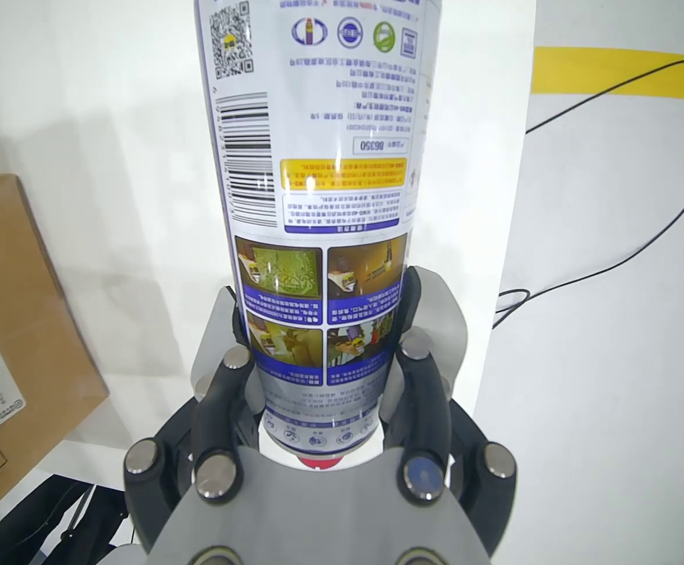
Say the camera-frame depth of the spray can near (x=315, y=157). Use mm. Its depth is about 61 millimetres.
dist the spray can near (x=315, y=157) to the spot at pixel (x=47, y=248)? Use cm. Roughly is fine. I'd say 31 centimetres.
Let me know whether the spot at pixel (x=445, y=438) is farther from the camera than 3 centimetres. Yes
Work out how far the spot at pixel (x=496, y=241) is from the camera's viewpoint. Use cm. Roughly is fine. The depth is 19 centimetres.
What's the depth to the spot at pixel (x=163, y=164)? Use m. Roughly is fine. It's roughly 0.19 metres from the lens.
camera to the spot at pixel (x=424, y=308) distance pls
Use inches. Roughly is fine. 4 inches or so.
